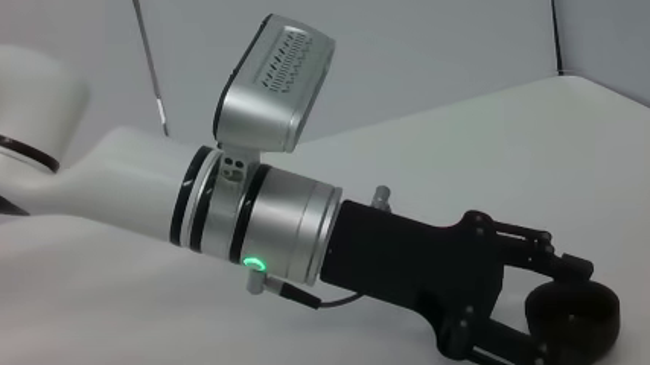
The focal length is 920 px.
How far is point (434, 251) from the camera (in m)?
0.483
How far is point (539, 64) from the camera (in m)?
0.943
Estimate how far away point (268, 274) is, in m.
0.502
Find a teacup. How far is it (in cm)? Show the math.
Position in the image: (579, 321)
Edge pixels: (530, 330), (618, 330)
Size in the image = 618 - 530 = 88 px
Physical size ≈ 4.6 cm
Depth = focal length × physical size / size in the image = 920 × 4.6 / 88 = 48.1 cm
